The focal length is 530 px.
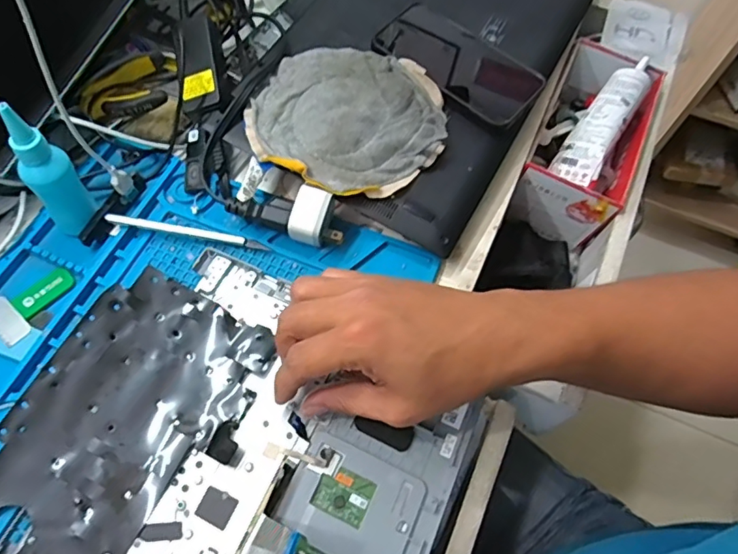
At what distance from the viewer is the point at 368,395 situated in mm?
318

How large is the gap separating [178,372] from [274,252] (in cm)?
11.9

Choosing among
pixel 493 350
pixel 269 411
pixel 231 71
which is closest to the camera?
pixel 493 350

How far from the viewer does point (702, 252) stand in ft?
4.349

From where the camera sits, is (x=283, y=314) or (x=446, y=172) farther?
(x=446, y=172)

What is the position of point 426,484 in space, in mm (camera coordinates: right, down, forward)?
(36, 133, 342)

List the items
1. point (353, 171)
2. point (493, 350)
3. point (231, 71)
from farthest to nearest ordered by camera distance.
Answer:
point (231, 71) → point (353, 171) → point (493, 350)

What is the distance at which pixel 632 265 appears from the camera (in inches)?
53.91

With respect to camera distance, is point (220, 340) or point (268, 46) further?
point (268, 46)

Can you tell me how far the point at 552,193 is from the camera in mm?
493

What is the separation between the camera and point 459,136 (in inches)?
17.65

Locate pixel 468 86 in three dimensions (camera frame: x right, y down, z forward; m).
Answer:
(0.092, -0.179, 0.502)

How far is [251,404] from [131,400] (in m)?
0.082

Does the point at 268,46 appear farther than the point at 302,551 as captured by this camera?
Yes

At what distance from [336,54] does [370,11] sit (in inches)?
2.64

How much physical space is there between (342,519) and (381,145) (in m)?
0.275

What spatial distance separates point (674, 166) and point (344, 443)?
3.590 ft

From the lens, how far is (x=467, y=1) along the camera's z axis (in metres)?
0.519

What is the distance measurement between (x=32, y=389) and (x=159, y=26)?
0.362 m

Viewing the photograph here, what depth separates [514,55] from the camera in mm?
483

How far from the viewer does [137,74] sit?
0.481 m

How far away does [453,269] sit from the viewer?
1.391 ft

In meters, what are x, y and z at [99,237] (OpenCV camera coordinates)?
(-0.221, -0.032, 0.416)
